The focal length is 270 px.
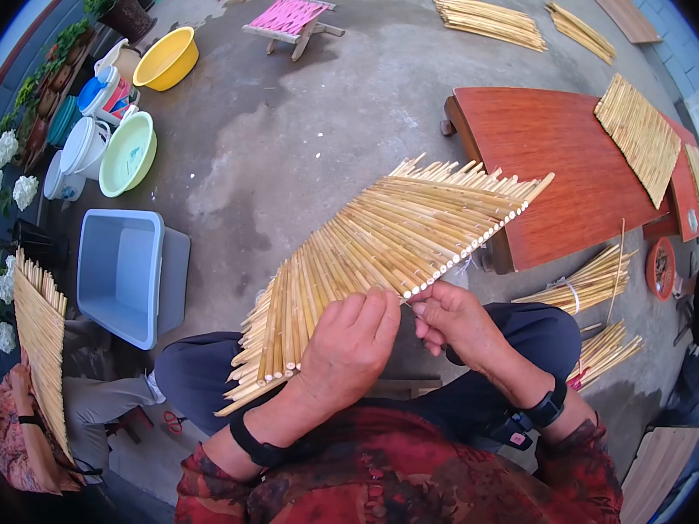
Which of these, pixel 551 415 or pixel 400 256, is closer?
pixel 551 415

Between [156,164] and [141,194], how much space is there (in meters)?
0.136

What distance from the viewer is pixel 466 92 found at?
516 millimetres

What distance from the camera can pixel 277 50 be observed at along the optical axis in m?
0.766

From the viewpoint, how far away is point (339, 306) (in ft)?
0.815

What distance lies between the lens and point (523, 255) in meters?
0.489

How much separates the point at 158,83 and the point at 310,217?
39.38 inches

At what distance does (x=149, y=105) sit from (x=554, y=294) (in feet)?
5.646

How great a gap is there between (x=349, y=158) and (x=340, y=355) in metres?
0.639

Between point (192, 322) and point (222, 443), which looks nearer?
point (222, 443)

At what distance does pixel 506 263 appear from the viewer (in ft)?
1.701

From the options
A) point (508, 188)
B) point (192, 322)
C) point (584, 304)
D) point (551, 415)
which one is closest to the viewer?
point (551, 415)

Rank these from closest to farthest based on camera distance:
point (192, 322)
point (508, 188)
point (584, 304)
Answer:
point (508, 188), point (584, 304), point (192, 322)

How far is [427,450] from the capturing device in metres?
0.220

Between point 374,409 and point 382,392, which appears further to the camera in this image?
point 382,392

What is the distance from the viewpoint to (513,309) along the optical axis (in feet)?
1.200

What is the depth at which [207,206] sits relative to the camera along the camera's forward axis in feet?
2.557

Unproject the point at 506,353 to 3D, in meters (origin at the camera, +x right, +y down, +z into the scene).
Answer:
(0.156, 0.092, 0.224)

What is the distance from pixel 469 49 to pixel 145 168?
1324mm

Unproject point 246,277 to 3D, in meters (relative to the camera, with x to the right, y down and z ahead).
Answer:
(-0.304, 0.047, 0.756)

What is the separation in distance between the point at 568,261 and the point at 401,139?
66.2 centimetres

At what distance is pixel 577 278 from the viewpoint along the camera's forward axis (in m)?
0.585

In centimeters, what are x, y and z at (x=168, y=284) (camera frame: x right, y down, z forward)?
(-52.5, 6.7, 65.2)
